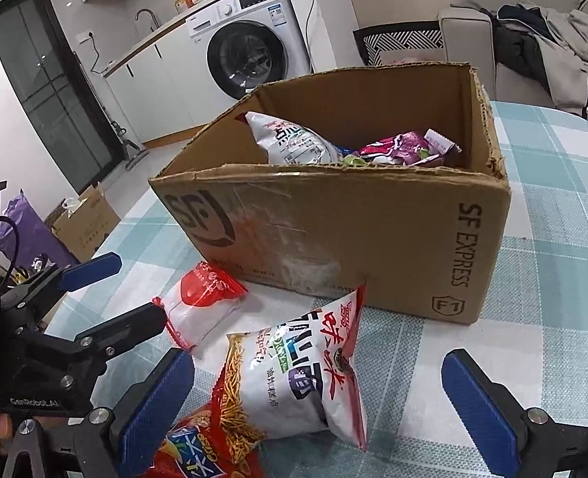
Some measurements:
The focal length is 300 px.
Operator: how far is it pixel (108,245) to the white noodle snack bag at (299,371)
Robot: 16.9 in
